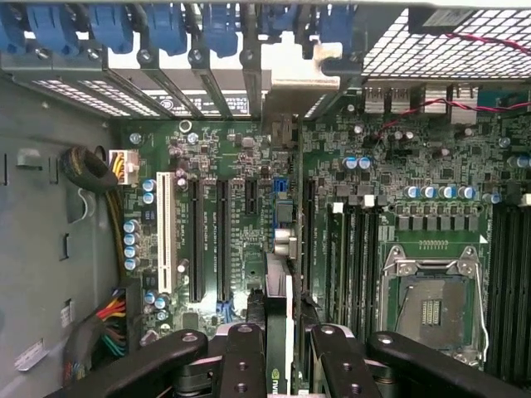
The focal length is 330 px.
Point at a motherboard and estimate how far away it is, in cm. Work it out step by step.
Pixel: (392, 205)
Edge pixels: (125, 211), (492, 239)
Size in pixels = √((492 − 125)² + (239 − 211)²) = 368 px
Actual size ≈ 27.6 cm
Distance = focal length × actual size ÷ size in pixels = 330 × 27.6 ÷ 368 = 24.8 cm
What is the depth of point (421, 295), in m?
0.244
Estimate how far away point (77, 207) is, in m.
0.195
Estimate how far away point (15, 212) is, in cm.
14.7
